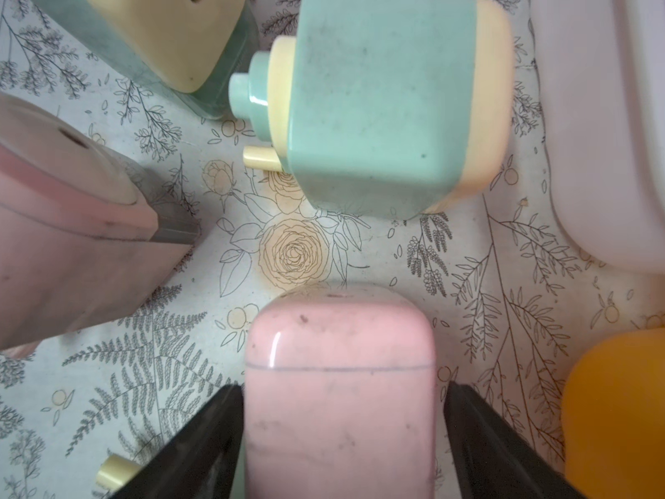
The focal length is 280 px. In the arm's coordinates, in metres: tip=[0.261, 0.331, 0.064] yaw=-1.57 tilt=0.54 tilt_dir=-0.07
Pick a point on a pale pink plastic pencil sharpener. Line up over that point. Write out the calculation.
Pale pink plastic pencil sharpener: pixel (339, 345)
Spot straight below the gripper: (344, 404)
Error right in the picture ~ -0.002 m
Error up in the picture ~ 0.025 m
Picture right, in the arm's axes = (cos(yaw), sin(yaw)) = (cos(-1.57), sin(-1.57)) = (0.001, -1.000)
Picture up, in the arm's axes = (-sin(yaw), cos(yaw)) = (1.000, 0.001)
Move = error right * picture right + error up * picture up = -0.002 * (0.001, -1.000) + 0.025 * (1.000, 0.001) = (0.025, 0.002) m
Target = tip + move = (0.261, 0.331) + (0.025, 0.002) = (0.286, 0.333) m
Length of the move = sqrt(0.025**2 + 0.002**2) = 0.025 m
Lined up to begin with (within 0.02 m)? 0.025 >= 0.02, so no
